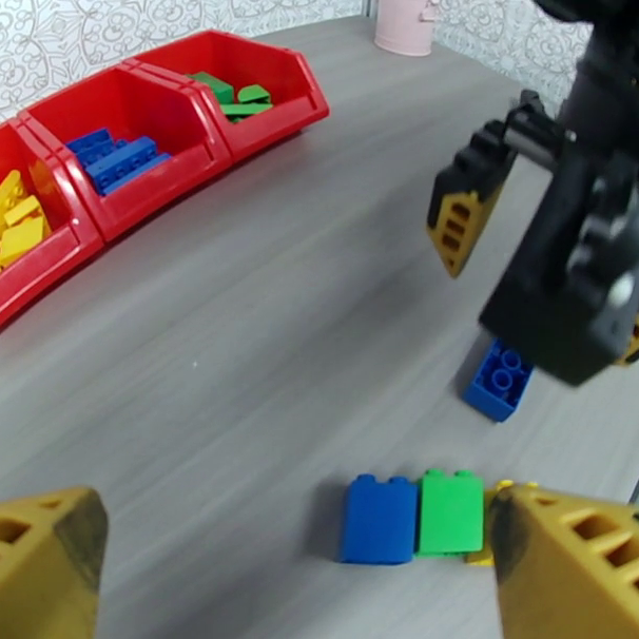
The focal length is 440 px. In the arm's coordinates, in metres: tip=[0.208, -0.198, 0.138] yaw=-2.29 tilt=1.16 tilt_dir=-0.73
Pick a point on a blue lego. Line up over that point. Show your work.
Blue lego: at (380, 510)
Where the gripper would land: (286, 568)
Error right in the image ~ 0.042 m
Error up in the image ~ 0.023 m
Image right, in the arm's axes = (cos(yaw), sin(yaw)) = (cos(-2.29), sin(-2.29)) = (-0.659, -0.752)
Image up, in the arm's axes = (-sin(yaw), cos(yaw)) = (0.752, -0.659)
Move = error right * image right + error up * image up = 0.042 * (-0.659, -0.752) + 0.023 * (0.752, -0.659) = (-0.010, -0.047) m
Target = tip + move = (0.208, -0.198) + (-0.010, -0.047) = (0.198, -0.245) m
Length of the move = sqrt((-0.010)**2 + (-0.047)**2) = 0.048 m
Lined up before moving (within 0.02 m)? 0.048 >= 0.02, so no
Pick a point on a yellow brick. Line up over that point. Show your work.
Yellow brick: at (23, 236)
Where the gripper would land: (286, 568)
Error right in the image ~ -0.196 m
Error up in the image ~ 0.200 m
Image right, in the arm's axes = (cos(yaw), sin(yaw)) = (cos(-2.29), sin(-2.29)) = (-0.659, -0.752)
Image up, in the arm's axes = (-sin(yaw), cos(yaw)) = (0.752, -0.659)
Move = error right * image right + error up * image up = -0.196 * (-0.659, -0.752) + 0.200 * (0.752, -0.659) = (0.280, 0.016) m
Target = tip + move = (0.208, -0.198) + (0.280, 0.016) = (0.488, -0.182) m
Length of the move = sqrt(0.280**2 + 0.016**2) = 0.280 m
Lined up before moving (within 0.02 m)? 0.280 >= 0.02, so no
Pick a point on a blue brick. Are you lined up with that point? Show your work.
Blue brick: at (104, 172)
Where the gripper would land: (286, 568)
Error right in the image ~ -0.148 m
Error up in the image ~ 0.271 m
Image right, in the arm's axes = (cos(yaw), sin(yaw)) = (cos(-2.29), sin(-2.29)) = (-0.659, -0.752)
Image up, in the arm's axes = (-sin(yaw), cos(yaw)) = (0.752, -0.659)
Move = error right * image right + error up * image up = -0.148 * (-0.659, -0.752) + 0.271 * (0.752, -0.659) = (0.301, -0.067) m
Target = tip + move = (0.208, -0.198) + (0.301, -0.067) = (0.509, -0.265) m
Length of the move = sqrt(0.301**2 + (-0.067)**2) = 0.308 m
Lined up (within 0.02 m)? 0.308 >= 0.02, so no
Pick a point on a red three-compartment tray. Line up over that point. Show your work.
Red three-compartment tray: at (142, 96)
Where the gripper would land: (286, 568)
Error right in the image ~ -0.133 m
Error up in the image ~ 0.357 m
Image right, in the arm's axes = (cos(yaw), sin(yaw)) = (cos(-2.29), sin(-2.29)) = (-0.659, -0.752)
Image up, in the arm's axes = (-sin(yaw), cos(yaw)) = (0.752, -0.659)
Move = error right * image right + error up * image up = -0.133 * (-0.659, -0.752) + 0.357 * (0.752, -0.659) = (0.356, -0.135) m
Target = tip + move = (0.208, -0.198) + (0.356, -0.135) = (0.564, -0.333) m
Length of the move = sqrt(0.356**2 + (-0.135)**2) = 0.381 m
Lined up before moving (within 0.02 m)? 0.381 >= 0.02, so no
